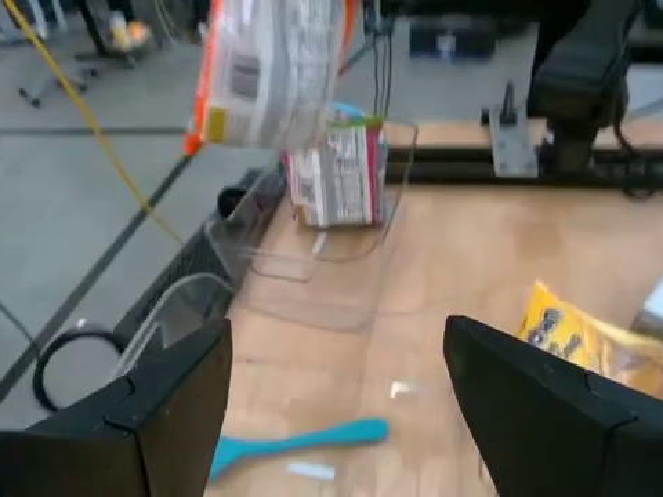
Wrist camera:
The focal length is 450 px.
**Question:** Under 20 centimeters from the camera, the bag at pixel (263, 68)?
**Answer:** No

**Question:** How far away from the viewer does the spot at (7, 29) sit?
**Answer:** About 317.7 centimeters

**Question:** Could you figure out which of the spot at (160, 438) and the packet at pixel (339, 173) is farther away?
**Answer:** The packet at pixel (339, 173)

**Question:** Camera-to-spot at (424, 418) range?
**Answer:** About 37.4 centimeters

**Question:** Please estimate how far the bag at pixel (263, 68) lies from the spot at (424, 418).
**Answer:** About 29.9 centimeters

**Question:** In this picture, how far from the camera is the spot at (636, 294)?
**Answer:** About 44.9 centimeters

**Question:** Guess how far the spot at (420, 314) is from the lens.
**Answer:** About 45.5 centimeters

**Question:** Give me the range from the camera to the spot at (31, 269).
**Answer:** About 189.5 centimeters

